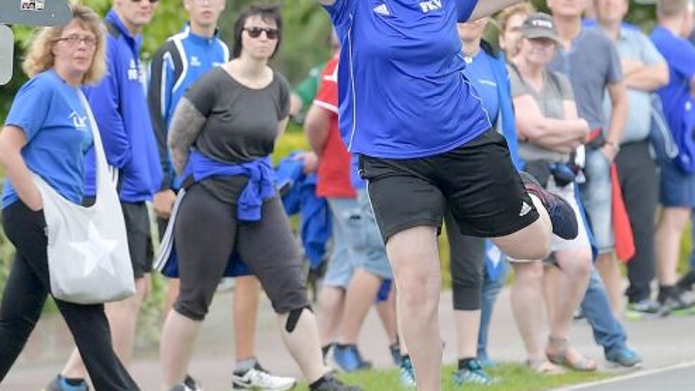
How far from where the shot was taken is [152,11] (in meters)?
24.6

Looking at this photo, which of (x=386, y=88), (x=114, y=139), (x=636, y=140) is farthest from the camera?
(x=636, y=140)

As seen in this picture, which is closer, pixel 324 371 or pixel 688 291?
pixel 324 371

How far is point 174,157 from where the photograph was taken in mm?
23739

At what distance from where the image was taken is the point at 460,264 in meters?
24.5

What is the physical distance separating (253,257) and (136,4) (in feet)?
5.04

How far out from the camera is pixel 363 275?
26987mm

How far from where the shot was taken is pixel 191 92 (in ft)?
77.8

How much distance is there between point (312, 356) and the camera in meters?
23.7

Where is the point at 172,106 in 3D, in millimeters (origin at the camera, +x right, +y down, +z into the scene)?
(-928, -471, 25598)

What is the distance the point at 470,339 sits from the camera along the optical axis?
24.9m

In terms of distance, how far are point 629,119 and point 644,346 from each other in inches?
73.9

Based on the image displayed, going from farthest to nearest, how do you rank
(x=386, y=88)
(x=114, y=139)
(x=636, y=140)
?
(x=636, y=140) > (x=114, y=139) > (x=386, y=88)

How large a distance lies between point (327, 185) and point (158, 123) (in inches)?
80.5

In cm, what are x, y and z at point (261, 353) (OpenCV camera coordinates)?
(-56, 103, 3132)

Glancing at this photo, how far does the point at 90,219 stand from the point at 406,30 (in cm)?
270

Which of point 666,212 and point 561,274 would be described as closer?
point 561,274

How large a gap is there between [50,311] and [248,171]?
28.8 feet

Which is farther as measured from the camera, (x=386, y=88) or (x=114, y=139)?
(x=114, y=139)

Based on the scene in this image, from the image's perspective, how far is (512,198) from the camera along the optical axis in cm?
1906

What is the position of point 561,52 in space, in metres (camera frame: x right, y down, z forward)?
(1.25, -0.83, 28.22)

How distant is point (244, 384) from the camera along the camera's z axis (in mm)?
25228

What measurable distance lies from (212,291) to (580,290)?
265 cm
